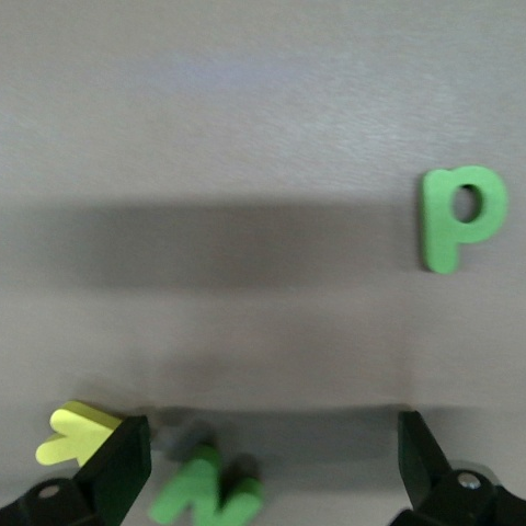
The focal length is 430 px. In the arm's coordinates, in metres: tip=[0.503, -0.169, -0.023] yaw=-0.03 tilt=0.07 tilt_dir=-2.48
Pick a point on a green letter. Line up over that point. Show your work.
Green letter: at (208, 491)
Where the gripper would land: (275, 419)
Offset right in the picture ~ -0.021 m
Offset up in the picture ~ -0.014 m
Picture right, in the arm's axes = (cos(yaw), sin(yaw)) = (cos(-0.03), sin(-0.03)) = (1.000, -0.030)
Picture up, in the arm's axes = (-sin(yaw), cos(yaw)) = (0.030, 1.000)
Move = offset right * picture right + offset up * picture up = -0.021 * (1.000, -0.030) + (-0.014) * (0.030, 1.000) = (-0.021, -0.013) m
Goal = tip + move = (0.503, -0.169) + (-0.021, -0.013) = (0.482, -0.182) m
Length of the move = sqrt((-0.021)**2 + (-0.013)**2) = 0.025 m
Lined up to begin with (within 0.02 m)? 0.025 >= 0.02, so no
